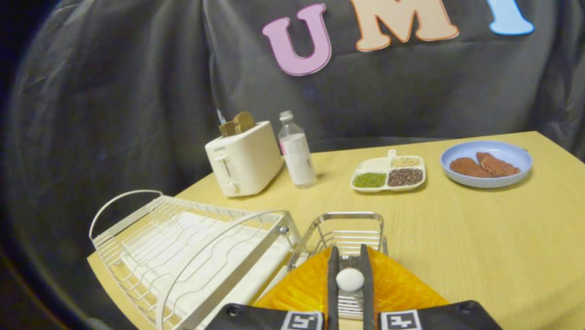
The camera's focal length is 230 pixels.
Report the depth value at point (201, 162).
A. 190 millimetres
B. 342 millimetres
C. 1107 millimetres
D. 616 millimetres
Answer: C
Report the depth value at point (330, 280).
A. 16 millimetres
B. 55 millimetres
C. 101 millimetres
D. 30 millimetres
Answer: C
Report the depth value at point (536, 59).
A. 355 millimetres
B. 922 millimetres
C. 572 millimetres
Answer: A
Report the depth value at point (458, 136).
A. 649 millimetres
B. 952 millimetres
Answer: A
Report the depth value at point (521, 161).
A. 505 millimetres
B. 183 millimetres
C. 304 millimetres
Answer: C
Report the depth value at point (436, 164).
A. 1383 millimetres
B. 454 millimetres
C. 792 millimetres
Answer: B
